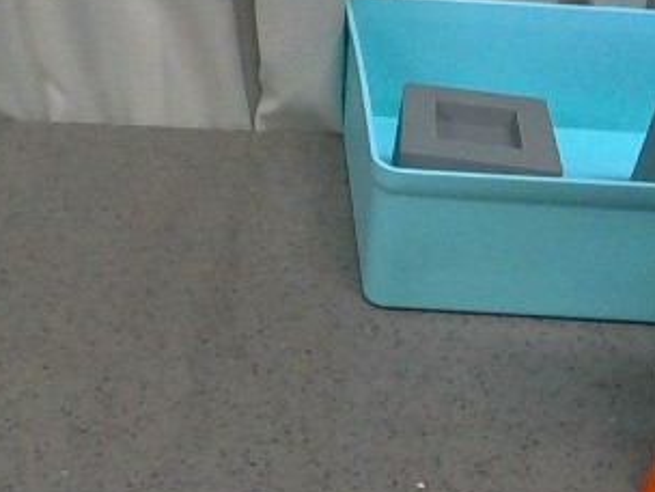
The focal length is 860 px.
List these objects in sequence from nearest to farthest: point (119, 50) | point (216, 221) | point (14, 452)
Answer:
point (14, 452) → point (216, 221) → point (119, 50)

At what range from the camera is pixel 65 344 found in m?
0.465

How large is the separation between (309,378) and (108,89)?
30.0 centimetres

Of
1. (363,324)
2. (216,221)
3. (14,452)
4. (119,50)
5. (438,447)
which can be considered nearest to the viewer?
(14,452)

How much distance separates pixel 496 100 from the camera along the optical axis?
0.561m

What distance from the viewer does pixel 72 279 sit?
50.9cm

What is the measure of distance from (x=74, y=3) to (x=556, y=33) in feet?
1.167

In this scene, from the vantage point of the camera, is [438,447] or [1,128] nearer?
[438,447]

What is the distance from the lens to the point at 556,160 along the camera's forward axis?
50.8 cm

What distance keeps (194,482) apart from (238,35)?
0.341 metres

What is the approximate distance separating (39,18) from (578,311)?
0.411 m

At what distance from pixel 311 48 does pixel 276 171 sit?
92 millimetres

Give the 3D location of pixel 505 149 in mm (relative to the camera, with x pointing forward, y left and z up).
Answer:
(509, -101, 56)

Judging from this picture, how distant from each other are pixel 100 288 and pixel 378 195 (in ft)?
0.574

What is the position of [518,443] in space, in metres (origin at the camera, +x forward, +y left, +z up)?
(0.450, -0.093, -0.097)

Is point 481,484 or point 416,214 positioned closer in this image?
point 481,484

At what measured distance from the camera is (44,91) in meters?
0.639

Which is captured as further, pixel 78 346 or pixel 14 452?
pixel 78 346

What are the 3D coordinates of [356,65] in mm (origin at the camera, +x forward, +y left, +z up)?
(554, -18, 116)

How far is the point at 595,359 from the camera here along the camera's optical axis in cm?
50.5

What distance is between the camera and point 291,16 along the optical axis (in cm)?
60.1

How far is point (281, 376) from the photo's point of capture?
46.6 centimetres

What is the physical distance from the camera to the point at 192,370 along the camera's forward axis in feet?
1.516
